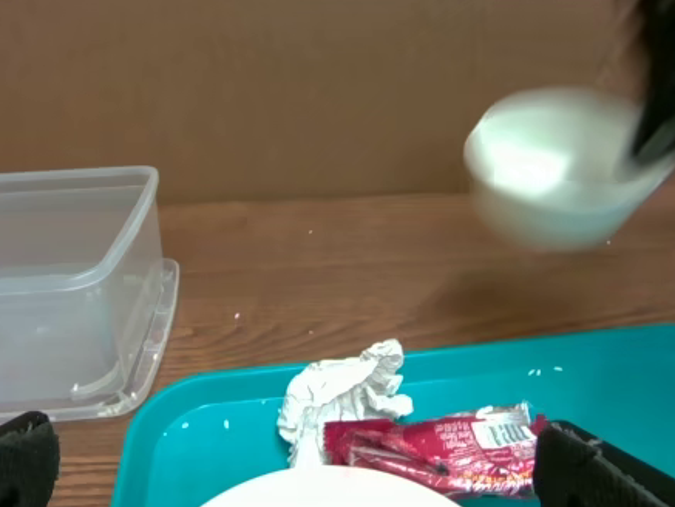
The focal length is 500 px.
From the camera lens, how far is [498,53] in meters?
0.559

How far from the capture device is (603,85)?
1.928ft

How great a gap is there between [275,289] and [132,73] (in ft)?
0.973

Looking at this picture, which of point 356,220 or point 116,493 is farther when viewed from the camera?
point 356,220

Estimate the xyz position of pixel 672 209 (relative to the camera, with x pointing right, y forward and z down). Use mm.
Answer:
(374, 590, -49)

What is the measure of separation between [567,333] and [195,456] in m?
0.285

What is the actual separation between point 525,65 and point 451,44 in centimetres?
8.8

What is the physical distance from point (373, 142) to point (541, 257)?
0.742ft

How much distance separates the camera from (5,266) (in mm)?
440

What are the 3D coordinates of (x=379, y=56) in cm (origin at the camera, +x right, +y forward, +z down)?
(4.4, 54.9, -21.2)

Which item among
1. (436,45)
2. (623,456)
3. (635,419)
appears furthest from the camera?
(436,45)

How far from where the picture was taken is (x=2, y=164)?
0.566m

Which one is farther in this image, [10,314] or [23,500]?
[10,314]

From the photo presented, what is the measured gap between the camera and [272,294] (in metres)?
0.437

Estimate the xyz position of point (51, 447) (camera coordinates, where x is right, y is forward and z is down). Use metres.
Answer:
(-0.054, 0.089, 0.037)

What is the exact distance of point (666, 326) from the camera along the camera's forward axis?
36.9cm

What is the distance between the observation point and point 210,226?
1.818ft

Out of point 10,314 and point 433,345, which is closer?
point 10,314

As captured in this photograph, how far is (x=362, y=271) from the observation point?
47.2cm

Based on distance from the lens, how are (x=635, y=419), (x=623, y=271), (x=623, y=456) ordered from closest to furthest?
1. (x=623, y=456)
2. (x=635, y=419)
3. (x=623, y=271)

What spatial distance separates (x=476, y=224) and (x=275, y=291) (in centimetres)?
24.2

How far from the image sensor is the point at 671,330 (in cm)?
36.8

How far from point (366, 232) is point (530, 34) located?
0.274 m
